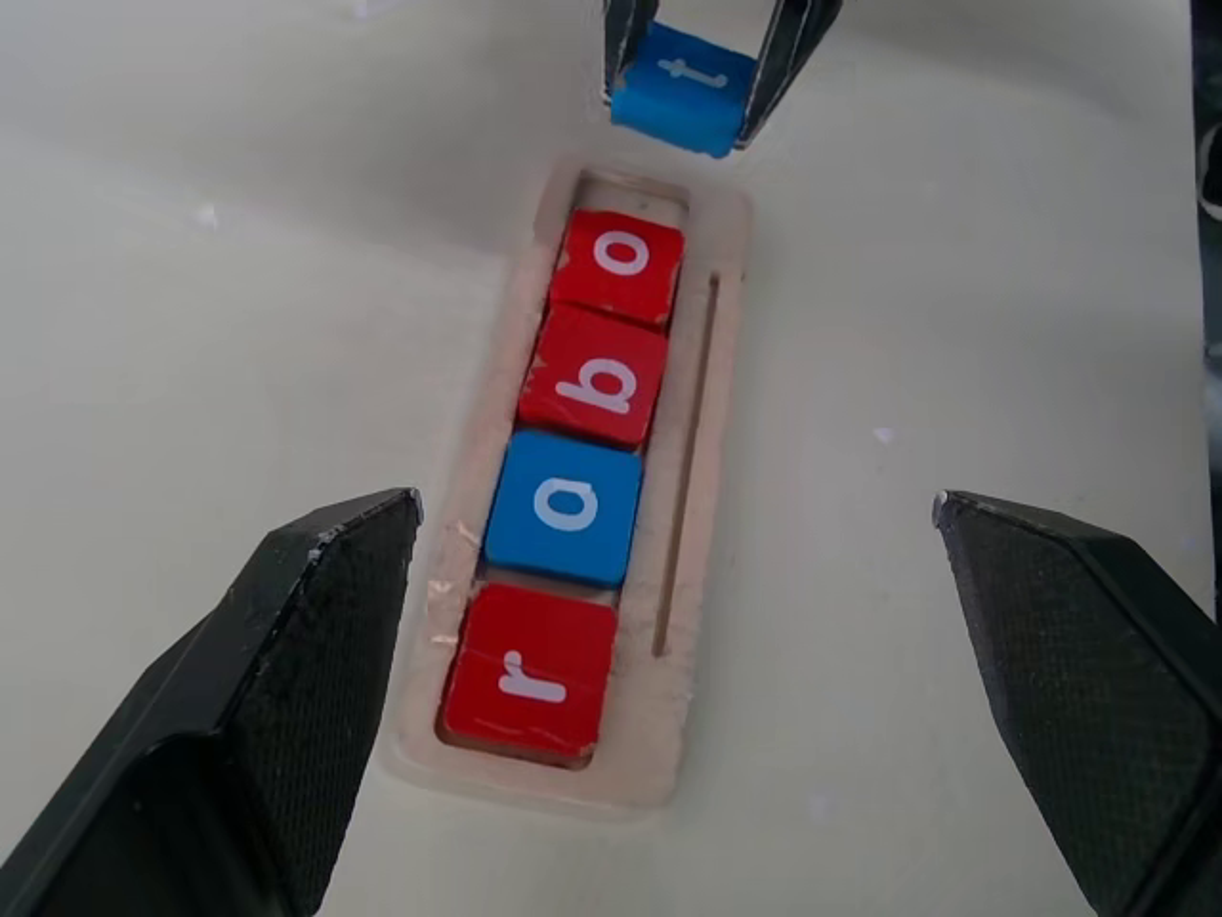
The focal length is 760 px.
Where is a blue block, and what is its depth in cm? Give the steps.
Location: (562, 520)
Opposite edges: (497, 495), (632, 522)
Size in pixels = sqrt((632 - 497)^2 + (522 - 495)^2) = 138 px
Physical size: about 3.0 cm
Depth = focal length * physical size / size in pixels = 760 * 3.0 / 138 = 16.5 cm
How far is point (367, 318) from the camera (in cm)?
18.3
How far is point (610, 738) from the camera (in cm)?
15.1
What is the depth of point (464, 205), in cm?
19.8
